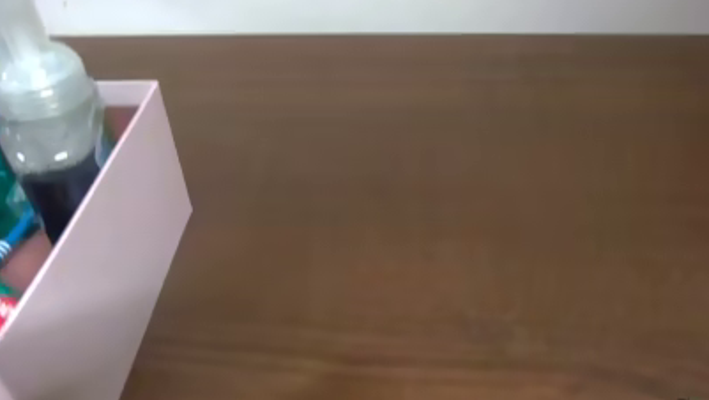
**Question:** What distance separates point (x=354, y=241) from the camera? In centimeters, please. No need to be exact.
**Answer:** ~35cm.

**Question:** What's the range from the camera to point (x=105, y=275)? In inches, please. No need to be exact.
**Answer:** ~10in.

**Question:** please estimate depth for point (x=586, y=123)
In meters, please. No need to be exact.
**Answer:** ~0.46m.

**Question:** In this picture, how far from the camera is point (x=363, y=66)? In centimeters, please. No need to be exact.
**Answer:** ~55cm.

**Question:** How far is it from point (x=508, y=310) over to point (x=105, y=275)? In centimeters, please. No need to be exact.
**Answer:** ~20cm.

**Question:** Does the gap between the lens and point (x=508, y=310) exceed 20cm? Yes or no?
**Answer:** Yes.

